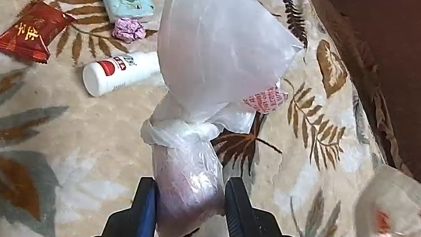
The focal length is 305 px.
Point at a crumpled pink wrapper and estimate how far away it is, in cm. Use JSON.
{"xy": [129, 30], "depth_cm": 29.9}
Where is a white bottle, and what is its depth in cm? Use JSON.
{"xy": [119, 74], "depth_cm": 25.9}
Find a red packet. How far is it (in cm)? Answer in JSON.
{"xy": [33, 32], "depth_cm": 22.5}
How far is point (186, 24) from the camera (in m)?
0.094
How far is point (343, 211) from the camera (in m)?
0.375
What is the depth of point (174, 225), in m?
0.114
